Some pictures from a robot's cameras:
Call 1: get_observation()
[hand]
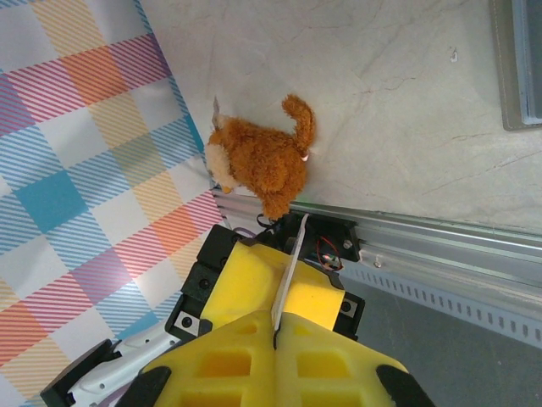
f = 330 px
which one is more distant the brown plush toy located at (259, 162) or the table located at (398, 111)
The brown plush toy is the more distant one.

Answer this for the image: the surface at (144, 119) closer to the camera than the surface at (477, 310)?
No

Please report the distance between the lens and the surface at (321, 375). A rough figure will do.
Around 71 millimetres.

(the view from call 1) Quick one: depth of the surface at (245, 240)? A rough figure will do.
Around 145 millimetres.

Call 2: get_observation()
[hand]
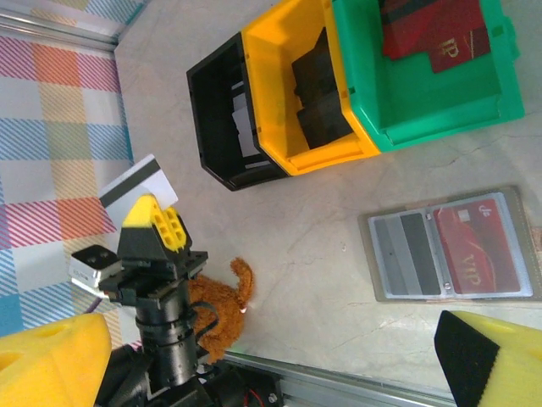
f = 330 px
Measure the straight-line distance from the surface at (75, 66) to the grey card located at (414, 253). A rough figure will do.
Estimated: 835 millimetres.

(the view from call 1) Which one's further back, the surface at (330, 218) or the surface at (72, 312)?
The surface at (72, 312), it's more distant.

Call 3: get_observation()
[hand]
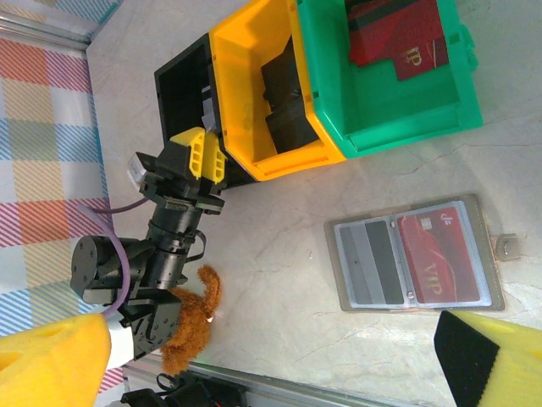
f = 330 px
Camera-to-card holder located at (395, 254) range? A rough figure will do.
Close to 333 millimetres.

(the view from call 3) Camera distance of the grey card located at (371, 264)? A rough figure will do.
I'd say 348 millimetres.

